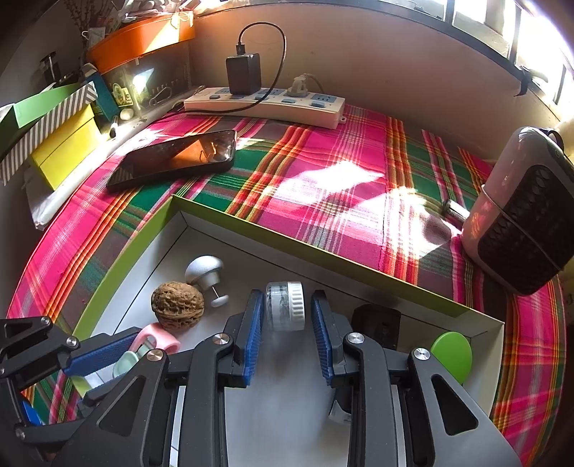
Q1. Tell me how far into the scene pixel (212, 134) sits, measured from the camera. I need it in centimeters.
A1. About 23.2 cm.

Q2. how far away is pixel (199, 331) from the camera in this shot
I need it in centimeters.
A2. About 12.0 cm.

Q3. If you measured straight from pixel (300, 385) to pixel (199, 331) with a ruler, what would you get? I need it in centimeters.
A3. About 6.8 cm.

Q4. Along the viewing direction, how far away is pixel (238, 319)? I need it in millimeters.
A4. About 95 mm.

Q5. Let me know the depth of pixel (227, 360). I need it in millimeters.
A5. About 69 mm.

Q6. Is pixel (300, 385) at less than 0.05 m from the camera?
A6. No.

